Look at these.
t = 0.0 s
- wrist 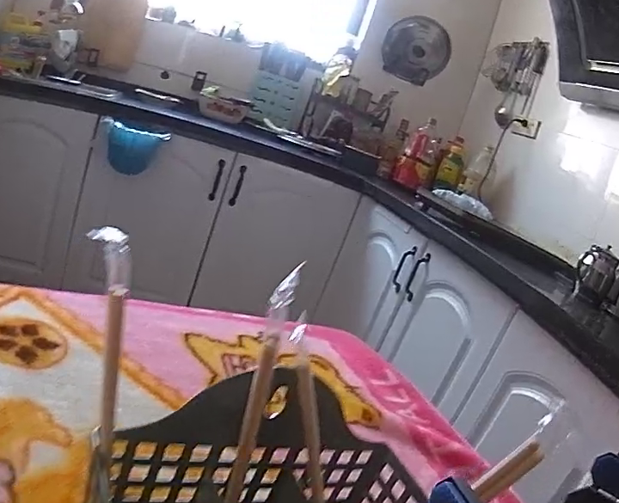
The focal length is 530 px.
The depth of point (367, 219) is 5 feet.
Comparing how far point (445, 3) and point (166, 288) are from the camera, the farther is point (445, 3).
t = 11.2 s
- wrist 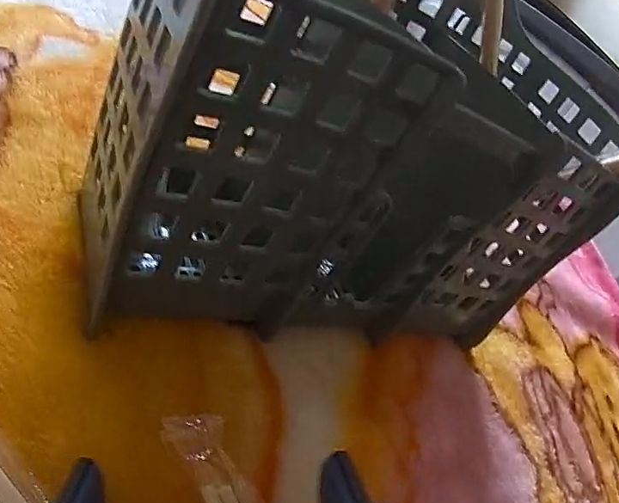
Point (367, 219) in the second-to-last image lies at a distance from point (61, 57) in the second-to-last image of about 4 feet.
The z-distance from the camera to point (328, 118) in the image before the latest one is 7 feet.
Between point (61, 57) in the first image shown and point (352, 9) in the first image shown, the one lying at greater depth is point (352, 9) in the first image shown.
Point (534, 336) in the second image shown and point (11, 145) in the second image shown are 1 foot apart.
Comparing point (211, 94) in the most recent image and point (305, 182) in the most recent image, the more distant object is point (305, 182) in the most recent image.
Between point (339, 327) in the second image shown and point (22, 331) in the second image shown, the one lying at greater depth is point (339, 327) in the second image shown.
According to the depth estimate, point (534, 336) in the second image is 1 foot from the camera.
